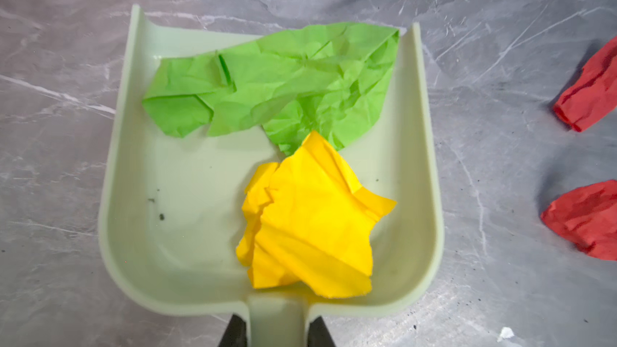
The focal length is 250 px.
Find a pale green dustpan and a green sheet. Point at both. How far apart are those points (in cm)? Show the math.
Pale green dustpan: at (172, 223), depth ≈ 10.7 cm
Green sheet: at (298, 82), depth ≈ 11.4 cm
Difference in the image plane ≈ 8.2 cm
Depth difference = 11.4 - 10.7 = 0.7 cm
Straight-line distance = √(difference in the image plane² + depth difference²) = √(8.2² + 0.7²) = 8.2 cm
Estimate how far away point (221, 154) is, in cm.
11.8
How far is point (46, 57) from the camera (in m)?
0.287
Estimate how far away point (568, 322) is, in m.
0.181
